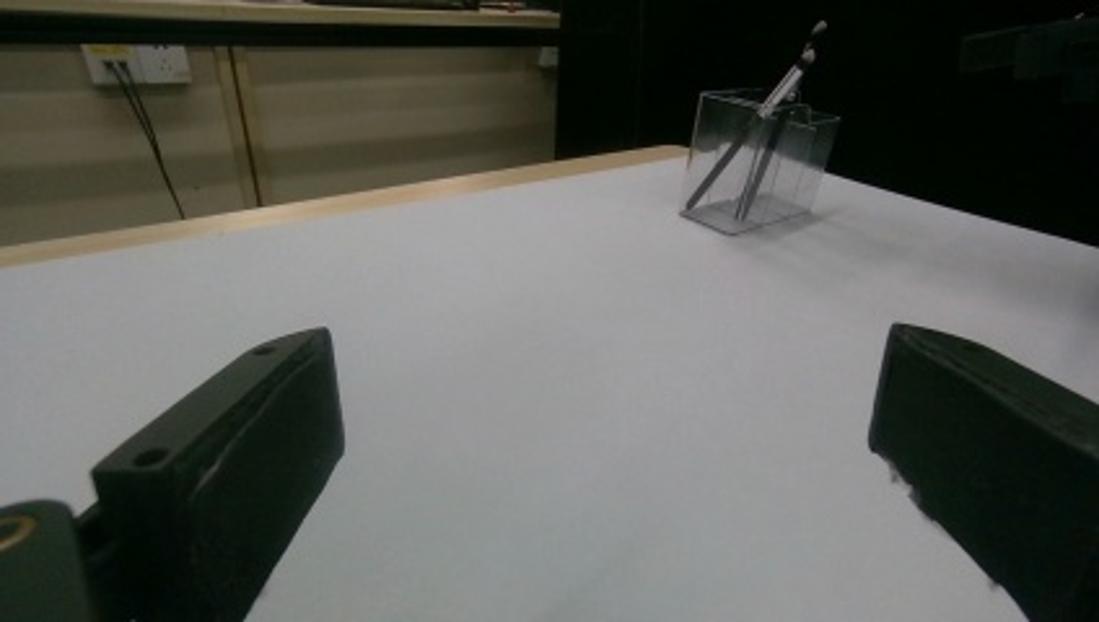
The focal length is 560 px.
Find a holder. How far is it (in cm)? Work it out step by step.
Pixel: (758, 161)
Endpoints: (730, 234), (767, 118)
Size in pixels = sqrt((767 - 730)^2 + (234 - 118)^2) = 122 px
True size: about 9.1 cm
Distance = focal length * true size / size in pixels = 560 * 9.1 / 122 = 41.8 cm
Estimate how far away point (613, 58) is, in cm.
146.6
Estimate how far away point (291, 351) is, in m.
0.080
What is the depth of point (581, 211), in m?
0.476
